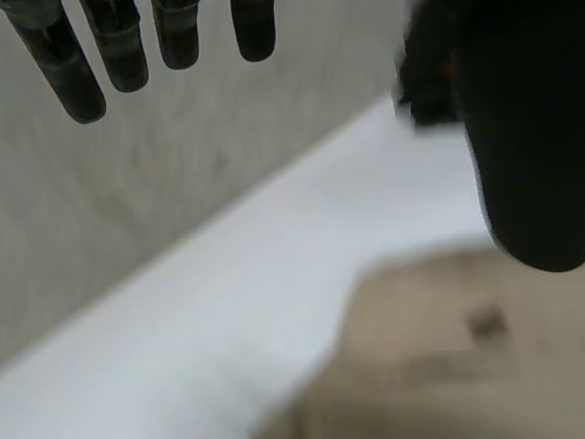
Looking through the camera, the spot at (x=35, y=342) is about 23.3 inches away.
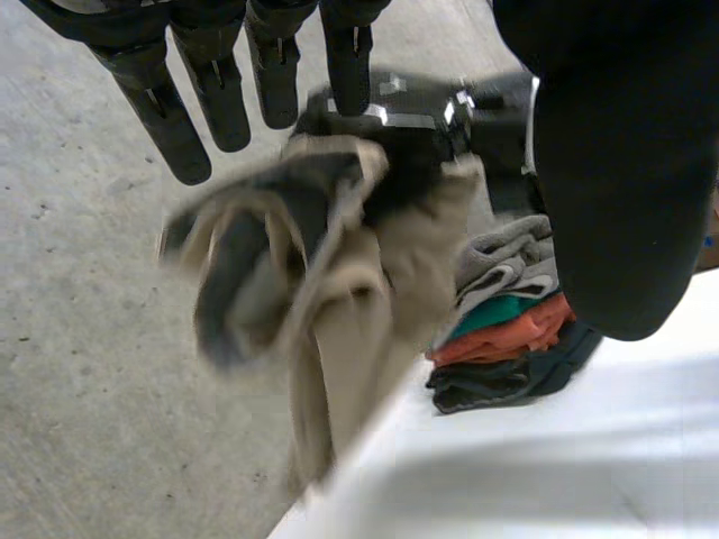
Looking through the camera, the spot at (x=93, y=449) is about 21.6 inches away.
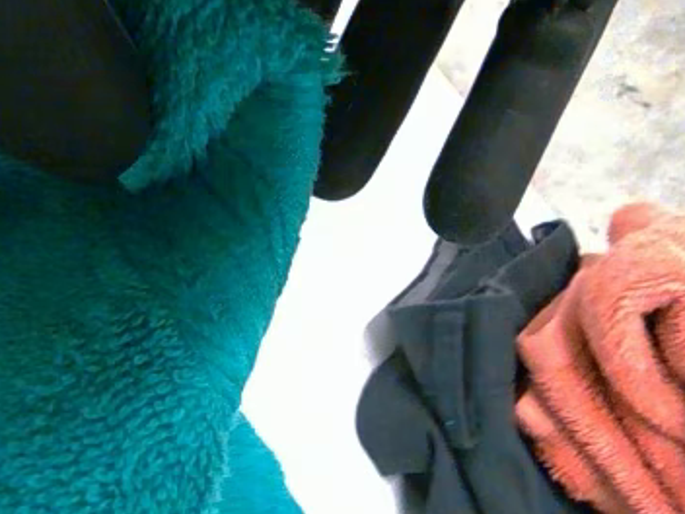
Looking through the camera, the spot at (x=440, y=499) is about 11.8 inches away.
